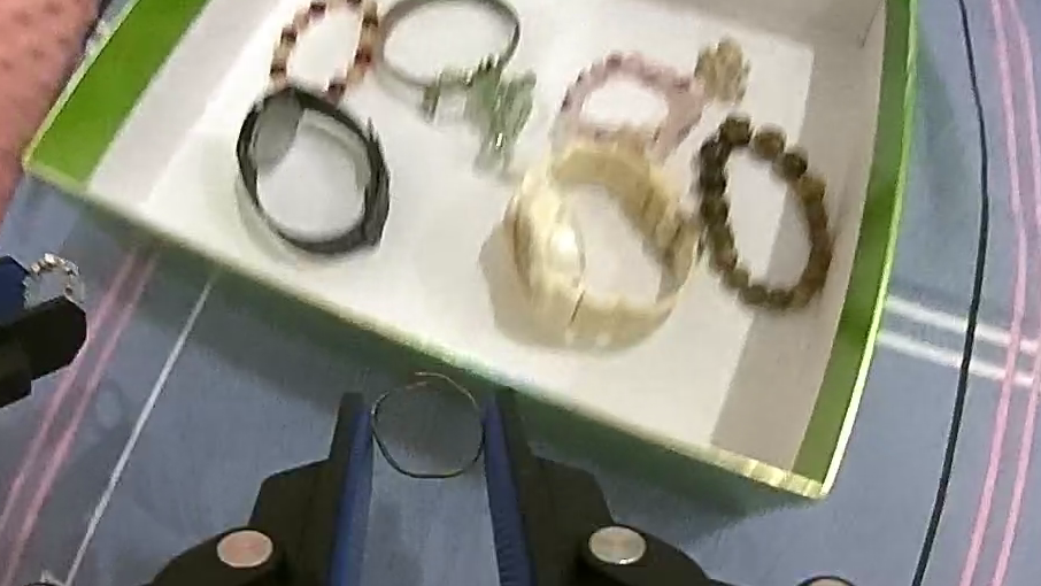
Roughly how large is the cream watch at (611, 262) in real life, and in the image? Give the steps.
Physical size: about 6.8 cm
Opposite edges: (562, 148), (643, 336)
Size in pixels = sqrt((643 - 562)^2 + (336 - 148)^2) = 205 px
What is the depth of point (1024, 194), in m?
0.216
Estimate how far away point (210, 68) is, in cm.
30.5
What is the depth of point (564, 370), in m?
0.230
